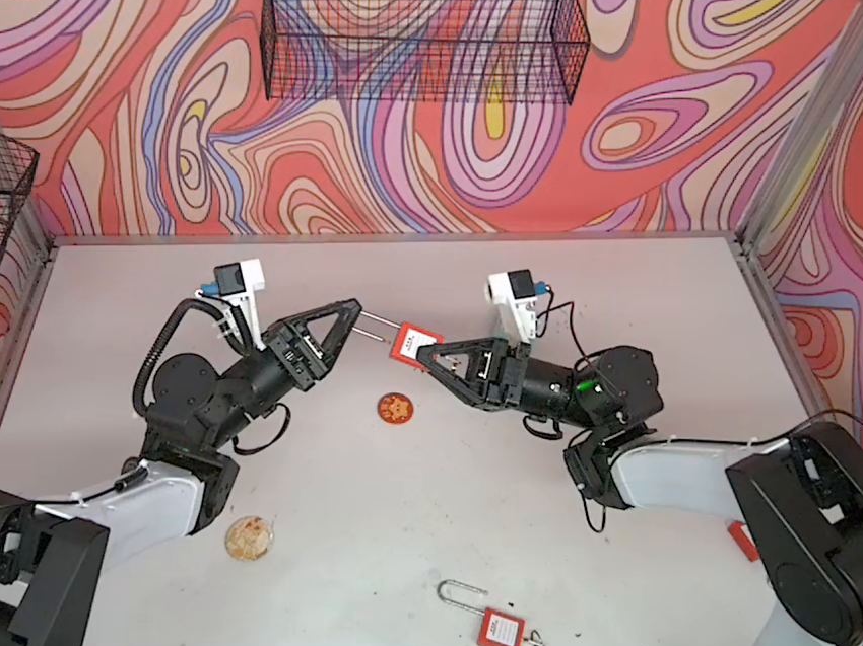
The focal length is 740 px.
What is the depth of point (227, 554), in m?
0.890
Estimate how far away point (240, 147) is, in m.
1.148
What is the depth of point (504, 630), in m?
0.819
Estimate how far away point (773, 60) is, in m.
1.055
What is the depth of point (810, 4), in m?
0.993
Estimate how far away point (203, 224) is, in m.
1.257
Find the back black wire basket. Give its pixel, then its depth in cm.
(468, 16), 100.4 cm
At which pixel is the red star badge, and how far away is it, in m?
(396, 409), 1.023 m
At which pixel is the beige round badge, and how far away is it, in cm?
(248, 539), 89.8 cm
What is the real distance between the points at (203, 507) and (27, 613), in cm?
23.6
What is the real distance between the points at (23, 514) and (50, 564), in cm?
5.4
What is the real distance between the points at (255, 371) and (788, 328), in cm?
91.3
